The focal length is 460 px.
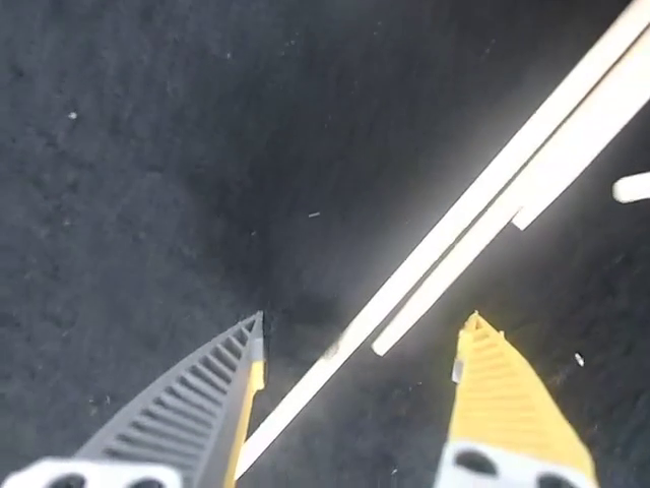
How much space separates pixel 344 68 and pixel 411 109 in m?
0.018

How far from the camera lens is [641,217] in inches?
4.54

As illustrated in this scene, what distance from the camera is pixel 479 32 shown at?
101mm

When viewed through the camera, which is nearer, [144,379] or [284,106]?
[284,106]

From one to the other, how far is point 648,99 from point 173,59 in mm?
109

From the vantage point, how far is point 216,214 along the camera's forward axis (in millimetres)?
126

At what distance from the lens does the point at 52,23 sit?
10.8cm

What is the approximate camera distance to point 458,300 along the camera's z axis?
0.413 feet

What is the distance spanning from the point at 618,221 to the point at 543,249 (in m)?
0.019

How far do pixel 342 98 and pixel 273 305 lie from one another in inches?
2.43

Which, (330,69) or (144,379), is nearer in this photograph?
(330,69)

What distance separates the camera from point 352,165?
0.116 m

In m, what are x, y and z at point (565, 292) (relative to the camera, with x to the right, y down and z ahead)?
(0.065, 0.013, 0.125)

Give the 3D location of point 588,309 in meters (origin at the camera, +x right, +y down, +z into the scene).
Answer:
(0.073, 0.018, 0.127)

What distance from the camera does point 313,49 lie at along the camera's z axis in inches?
4.15

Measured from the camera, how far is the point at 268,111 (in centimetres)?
11.3

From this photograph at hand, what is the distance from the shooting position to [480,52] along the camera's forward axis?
0.337ft

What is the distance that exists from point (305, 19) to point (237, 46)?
17 mm

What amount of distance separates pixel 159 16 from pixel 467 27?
0.070 m

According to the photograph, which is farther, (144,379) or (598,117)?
(144,379)

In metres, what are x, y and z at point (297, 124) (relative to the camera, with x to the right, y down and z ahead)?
(-0.007, -0.029, 0.113)
